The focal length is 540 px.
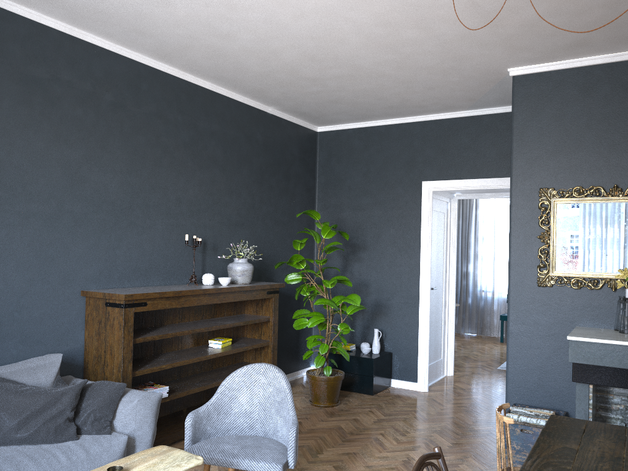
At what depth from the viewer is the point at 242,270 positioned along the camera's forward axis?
4901 millimetres

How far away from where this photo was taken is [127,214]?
4.21 meters

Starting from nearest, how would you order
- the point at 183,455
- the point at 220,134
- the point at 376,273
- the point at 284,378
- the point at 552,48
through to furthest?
the point at 183,455 < the point at 284,378 < the point at 552,48 < the point at 220,134 < the point at 376,273

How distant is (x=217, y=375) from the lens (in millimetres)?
4793

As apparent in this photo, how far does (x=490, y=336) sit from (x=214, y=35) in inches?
312

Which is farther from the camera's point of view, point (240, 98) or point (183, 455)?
point (240, 98)

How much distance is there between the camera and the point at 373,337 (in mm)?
6216

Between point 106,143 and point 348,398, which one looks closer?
point 106,143

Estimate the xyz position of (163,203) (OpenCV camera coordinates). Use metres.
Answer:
(-1.25, -0.34, 4.53)

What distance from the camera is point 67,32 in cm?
374

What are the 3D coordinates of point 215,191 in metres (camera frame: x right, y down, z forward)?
(-0.92, -0.50, 5.08)

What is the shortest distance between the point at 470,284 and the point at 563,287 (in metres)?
6.15

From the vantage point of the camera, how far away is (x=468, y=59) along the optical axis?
419cm

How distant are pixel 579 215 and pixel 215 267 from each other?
313 centimetres

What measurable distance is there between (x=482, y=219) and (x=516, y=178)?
5937 millimetres

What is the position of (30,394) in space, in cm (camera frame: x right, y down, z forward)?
(-153, 82, 295)

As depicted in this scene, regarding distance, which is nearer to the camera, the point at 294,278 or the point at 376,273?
the point at 294,278

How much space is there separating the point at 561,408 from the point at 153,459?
10.3 feet

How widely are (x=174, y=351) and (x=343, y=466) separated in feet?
5.62

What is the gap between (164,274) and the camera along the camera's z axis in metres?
4.55

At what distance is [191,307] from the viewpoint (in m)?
4.76

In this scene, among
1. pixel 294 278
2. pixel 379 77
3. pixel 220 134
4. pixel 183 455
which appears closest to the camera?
pixel 183 455

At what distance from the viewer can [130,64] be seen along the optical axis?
421 centimetres
